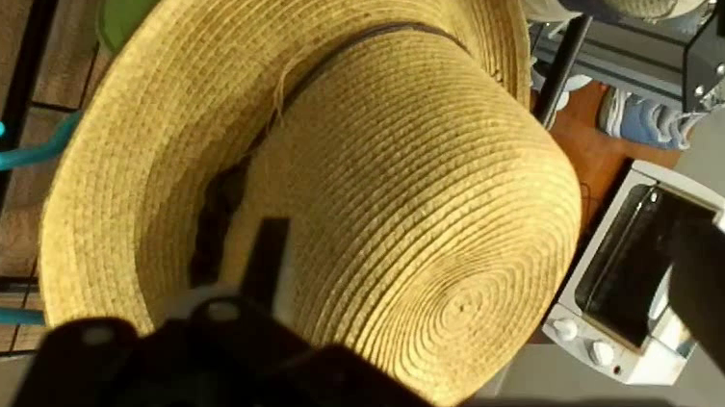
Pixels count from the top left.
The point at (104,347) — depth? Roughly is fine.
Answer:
I'd estimate 0.10 metres.
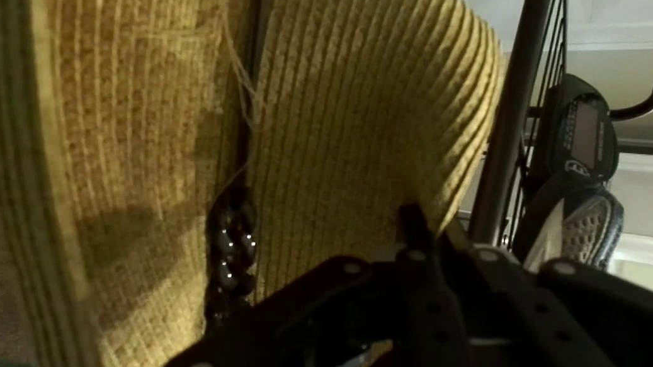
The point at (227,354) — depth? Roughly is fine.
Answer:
I'd estimate 0.09 metres.
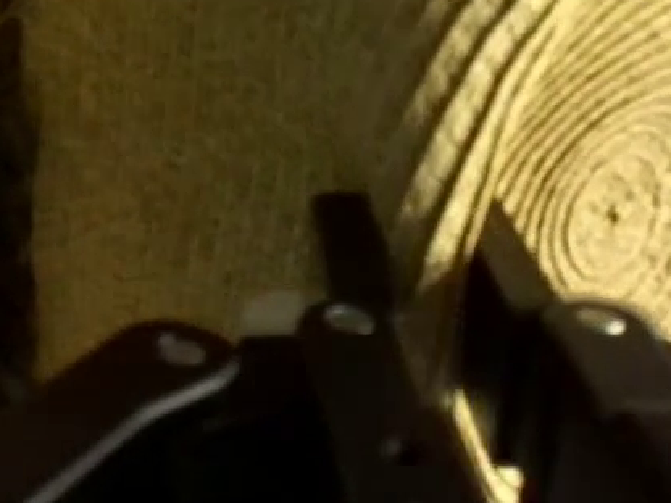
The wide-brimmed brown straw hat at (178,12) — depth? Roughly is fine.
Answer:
I'd estimate 0.17 metres.
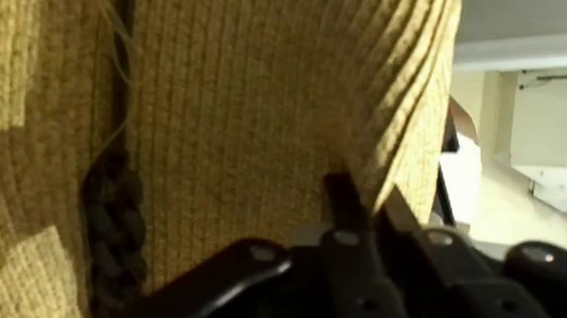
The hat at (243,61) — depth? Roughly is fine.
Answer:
I'd estimate 0.17 metres.
